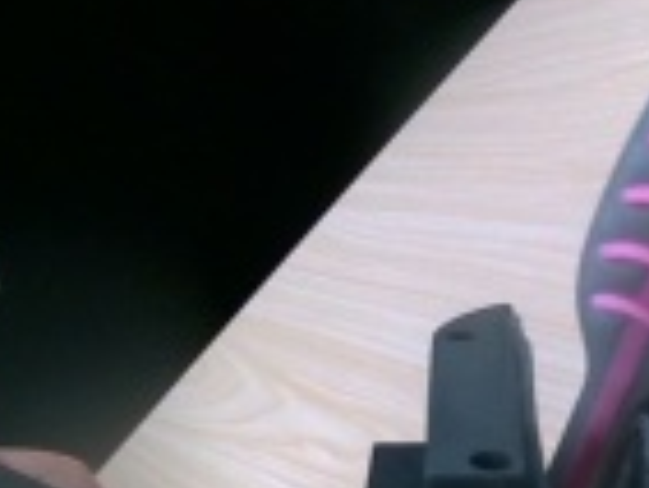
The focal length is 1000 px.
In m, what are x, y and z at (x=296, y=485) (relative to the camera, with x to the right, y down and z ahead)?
(-0.011, 0.103, 0.426)

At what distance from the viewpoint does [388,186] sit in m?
0.596

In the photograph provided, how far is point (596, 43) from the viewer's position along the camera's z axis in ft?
1.830

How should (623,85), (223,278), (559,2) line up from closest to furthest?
(623,85)
(559,2)
(223,278)

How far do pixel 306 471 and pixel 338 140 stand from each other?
2.587 ft

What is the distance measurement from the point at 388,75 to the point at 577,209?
79.1cm

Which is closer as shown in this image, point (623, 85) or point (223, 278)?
point (623, 85)

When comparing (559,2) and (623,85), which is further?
(559,2)

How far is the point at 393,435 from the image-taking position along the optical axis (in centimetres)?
40.6

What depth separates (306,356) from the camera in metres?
0.507

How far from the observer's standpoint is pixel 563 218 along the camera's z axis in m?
0.443

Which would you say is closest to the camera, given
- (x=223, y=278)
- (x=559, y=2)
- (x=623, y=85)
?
(x=623, y=85)

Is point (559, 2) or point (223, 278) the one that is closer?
point (559, 2)

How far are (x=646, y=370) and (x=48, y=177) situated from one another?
98.4 centimetres

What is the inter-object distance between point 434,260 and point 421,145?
136 mm

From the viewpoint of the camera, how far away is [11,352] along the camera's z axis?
1.014 metres

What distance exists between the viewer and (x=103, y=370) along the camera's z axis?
106.4 cm

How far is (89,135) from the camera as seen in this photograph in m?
1.039

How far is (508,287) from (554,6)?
27.5 cm

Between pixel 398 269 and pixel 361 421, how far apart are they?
4.17 inches

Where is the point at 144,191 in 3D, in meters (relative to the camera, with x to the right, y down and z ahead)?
(-0.179, -0.052, 1.072)

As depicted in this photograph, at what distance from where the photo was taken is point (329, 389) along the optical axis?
0.470 metres

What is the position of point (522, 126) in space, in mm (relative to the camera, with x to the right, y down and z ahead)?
(108, -63, 539)
